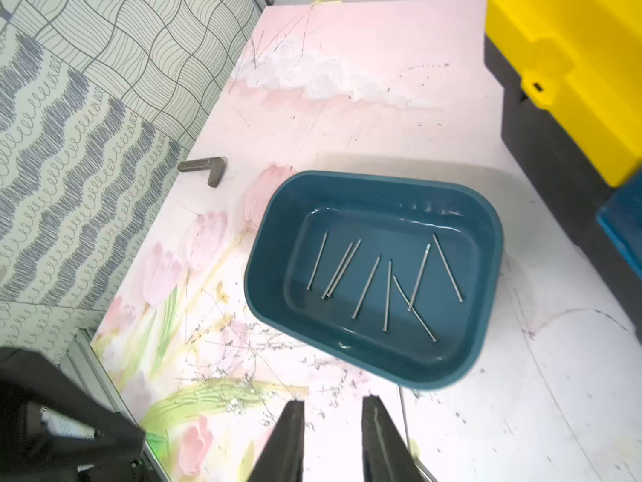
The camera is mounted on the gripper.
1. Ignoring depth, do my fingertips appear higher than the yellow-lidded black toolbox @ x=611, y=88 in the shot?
No.
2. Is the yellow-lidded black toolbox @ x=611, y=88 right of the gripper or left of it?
Right.
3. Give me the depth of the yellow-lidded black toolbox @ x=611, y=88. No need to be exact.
Approximately 0.14 metres.
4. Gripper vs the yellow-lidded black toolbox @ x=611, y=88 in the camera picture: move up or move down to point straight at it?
Nudge it up.
